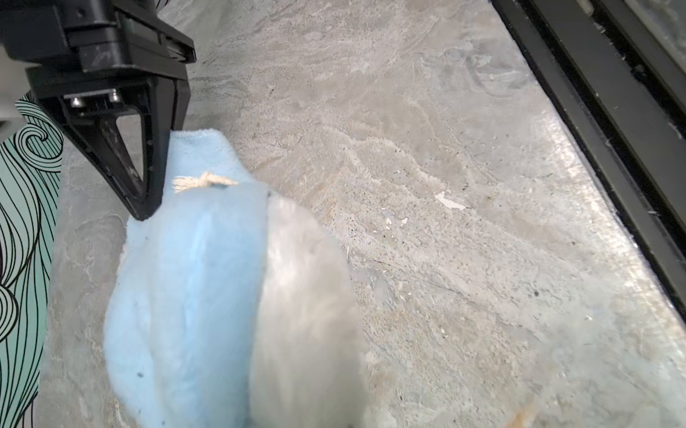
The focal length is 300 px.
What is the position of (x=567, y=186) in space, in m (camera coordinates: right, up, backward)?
(0.145, 0.017, -0.222)

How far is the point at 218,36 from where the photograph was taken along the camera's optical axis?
0.419 metres

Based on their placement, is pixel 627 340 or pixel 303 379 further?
pixel 627 340

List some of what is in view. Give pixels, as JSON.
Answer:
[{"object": "fleece", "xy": [182, 316]}]

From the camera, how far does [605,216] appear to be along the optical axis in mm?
211

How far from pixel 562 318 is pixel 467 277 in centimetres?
5.5

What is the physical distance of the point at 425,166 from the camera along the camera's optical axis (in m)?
0.260

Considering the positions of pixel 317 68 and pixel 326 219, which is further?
pixel 317 68

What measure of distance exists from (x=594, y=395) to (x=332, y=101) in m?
0.284

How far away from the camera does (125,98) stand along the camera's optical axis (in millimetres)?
145

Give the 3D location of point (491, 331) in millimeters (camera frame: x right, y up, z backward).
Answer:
(98, -74, -216)

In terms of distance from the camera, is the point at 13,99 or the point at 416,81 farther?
the point at 416,81

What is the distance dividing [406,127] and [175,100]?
186 mm

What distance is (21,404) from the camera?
0.407 metres

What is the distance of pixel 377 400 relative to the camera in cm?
23.1

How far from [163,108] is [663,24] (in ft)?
1.019

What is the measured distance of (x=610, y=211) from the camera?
0.691 ft

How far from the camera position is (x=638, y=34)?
0.227 m
